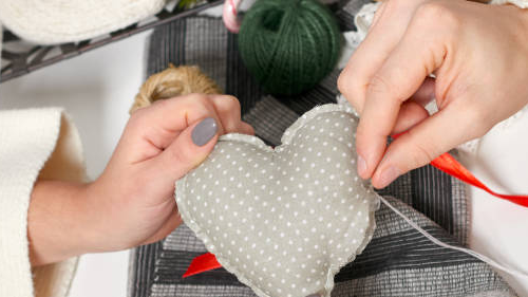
### Say which is more distant from the camera: the heart-shaped fabric ornament or the green yarn ball at pixel <289, 41>.
Options: the heart-shaped fabric ornament | the green yarn ball
the green yarn ball

### Depth reading at the white thread at pixel <472, 253>?
Options: 29.0 inches | 59.1 inches | 120.6 inches | 245.9 inches
29.0 inches

